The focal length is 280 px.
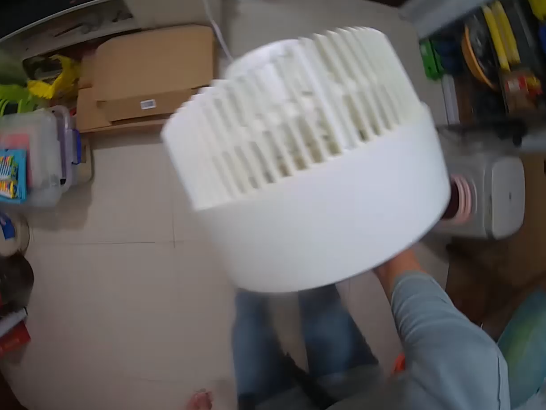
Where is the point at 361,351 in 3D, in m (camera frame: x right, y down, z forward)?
(0.190, 0.309, 0.498)

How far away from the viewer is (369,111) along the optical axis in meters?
0.146

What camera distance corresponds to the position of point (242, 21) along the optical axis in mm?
1002

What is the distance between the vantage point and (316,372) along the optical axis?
461 millimetres

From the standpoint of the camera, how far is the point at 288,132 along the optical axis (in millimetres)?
146

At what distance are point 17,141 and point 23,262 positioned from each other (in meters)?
0.668

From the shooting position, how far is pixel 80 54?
0.737m

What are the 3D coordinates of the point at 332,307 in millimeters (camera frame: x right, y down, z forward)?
(160, 271, 682)

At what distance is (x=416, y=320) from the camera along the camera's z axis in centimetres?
23.3

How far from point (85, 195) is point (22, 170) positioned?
401mm

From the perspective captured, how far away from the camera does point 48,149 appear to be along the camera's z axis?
648mm

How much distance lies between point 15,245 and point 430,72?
219.7cm

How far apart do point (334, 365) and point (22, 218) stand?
1.330 meters

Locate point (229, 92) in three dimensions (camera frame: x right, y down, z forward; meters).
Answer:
(-0.024, -0.065, 0.147)

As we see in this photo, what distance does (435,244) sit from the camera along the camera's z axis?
4.802 feet

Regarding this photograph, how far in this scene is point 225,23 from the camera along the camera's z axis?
0.970 metres
